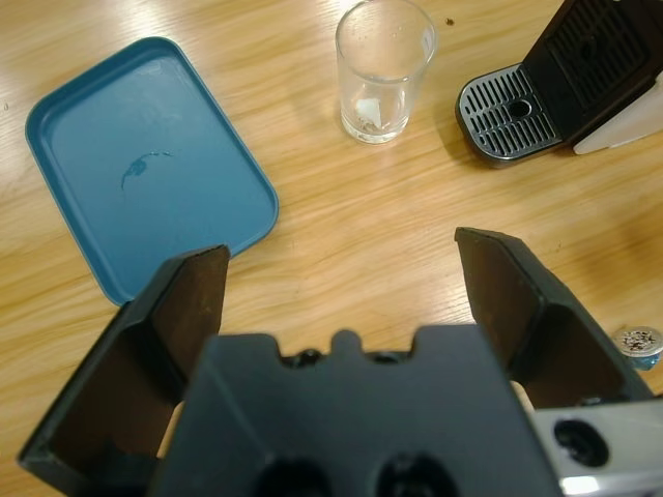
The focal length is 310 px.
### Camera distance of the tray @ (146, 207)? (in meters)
It's roughly 0.282 m from the lens.

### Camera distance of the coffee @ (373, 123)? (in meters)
It's roughly 0.262 m from the lens.

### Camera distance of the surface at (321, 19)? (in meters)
It's roughly 0.313 m from the lens.

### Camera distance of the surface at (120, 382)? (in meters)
It's roughly 0.069 m from the lens.

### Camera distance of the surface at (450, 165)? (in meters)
It's roughly 0.290 m from the lens.

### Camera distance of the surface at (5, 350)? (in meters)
It's roughly 0.264 m from the lens.

